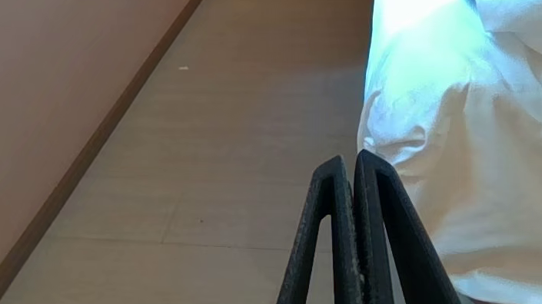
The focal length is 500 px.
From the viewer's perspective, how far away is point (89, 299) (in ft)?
2.965

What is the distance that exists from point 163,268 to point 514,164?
27.69 inches

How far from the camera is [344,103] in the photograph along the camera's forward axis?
51.19 inches

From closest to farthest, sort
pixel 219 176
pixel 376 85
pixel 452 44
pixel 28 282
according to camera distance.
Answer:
pixel 452 44 → pixel 376 85 → pixel 28 282 → pixel 219 176

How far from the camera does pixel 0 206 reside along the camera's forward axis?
0.930 meters

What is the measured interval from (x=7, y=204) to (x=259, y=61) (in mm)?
783

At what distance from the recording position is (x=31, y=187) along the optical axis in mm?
1013

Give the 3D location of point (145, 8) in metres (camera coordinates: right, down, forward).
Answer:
(-0.347, -0.399, 1.476)

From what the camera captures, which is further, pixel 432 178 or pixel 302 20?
pixel 302 20

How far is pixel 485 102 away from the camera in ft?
1.312

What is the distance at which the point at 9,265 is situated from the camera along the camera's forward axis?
0.942 meters

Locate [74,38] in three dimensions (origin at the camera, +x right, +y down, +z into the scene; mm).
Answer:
(-423, -245, 1143)

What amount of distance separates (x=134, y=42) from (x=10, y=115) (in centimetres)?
52.8

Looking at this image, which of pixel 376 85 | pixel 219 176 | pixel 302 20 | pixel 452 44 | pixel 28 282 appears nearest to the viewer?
pixel 452 44

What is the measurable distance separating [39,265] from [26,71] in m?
0.368

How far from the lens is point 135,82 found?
141.0 cm

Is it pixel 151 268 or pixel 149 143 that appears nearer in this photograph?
pixel 151 268

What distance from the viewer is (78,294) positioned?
91.4 centimetres

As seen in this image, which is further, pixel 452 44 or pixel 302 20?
pixel 302 20

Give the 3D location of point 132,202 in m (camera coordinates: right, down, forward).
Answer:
(-0.291, 0.109, 1.085)

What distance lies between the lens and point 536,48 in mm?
398

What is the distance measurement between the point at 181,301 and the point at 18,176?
392 mm

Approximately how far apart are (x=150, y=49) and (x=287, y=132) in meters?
0.534
